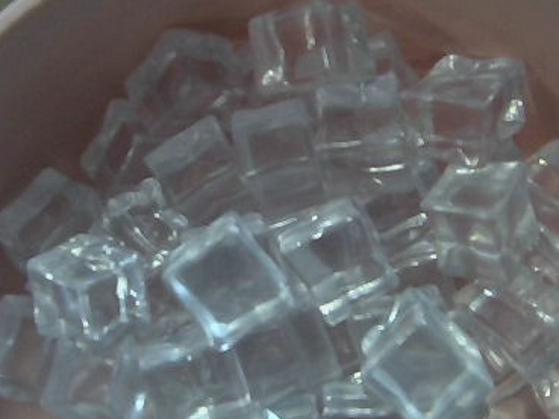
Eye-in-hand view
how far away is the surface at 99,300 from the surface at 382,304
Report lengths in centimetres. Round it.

Approximately 7 centimetres

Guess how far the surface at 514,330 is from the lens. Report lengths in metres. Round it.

Approximately 0.19 metres

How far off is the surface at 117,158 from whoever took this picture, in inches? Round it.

Approximately 8 inches

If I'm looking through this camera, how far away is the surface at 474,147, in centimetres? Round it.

Approximately 18 centimetres

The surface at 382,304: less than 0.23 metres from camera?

Yes

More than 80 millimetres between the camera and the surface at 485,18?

Yes

